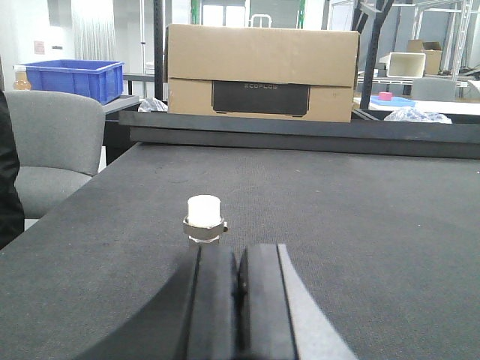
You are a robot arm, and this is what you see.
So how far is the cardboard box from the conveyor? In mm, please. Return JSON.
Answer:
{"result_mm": 483}
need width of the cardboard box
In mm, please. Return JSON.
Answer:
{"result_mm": 218}
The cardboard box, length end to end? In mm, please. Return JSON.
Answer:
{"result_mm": 459}
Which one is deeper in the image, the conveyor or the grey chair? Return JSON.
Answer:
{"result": "grey chair"}
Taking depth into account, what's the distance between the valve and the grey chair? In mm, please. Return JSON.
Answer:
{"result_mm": 920}
